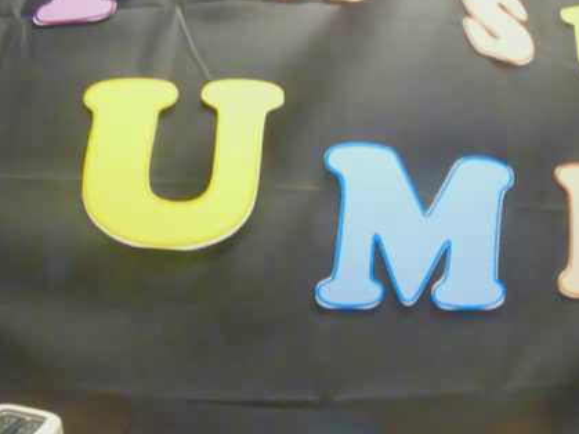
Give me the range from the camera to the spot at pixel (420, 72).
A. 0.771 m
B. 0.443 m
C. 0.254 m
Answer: A.
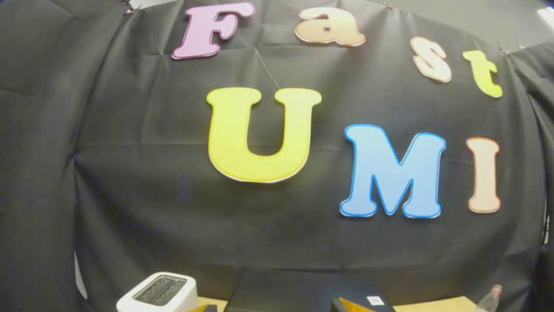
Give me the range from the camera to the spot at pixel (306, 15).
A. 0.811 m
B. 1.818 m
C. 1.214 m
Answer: A.
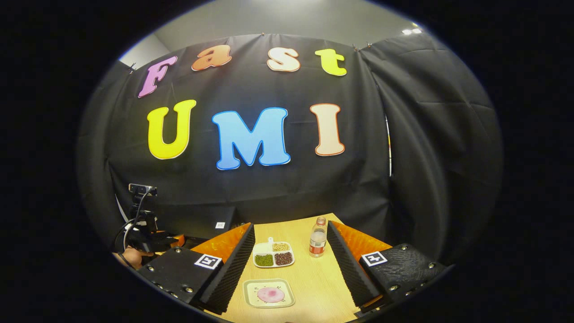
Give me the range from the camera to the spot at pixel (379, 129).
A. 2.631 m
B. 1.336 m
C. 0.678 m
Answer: C.
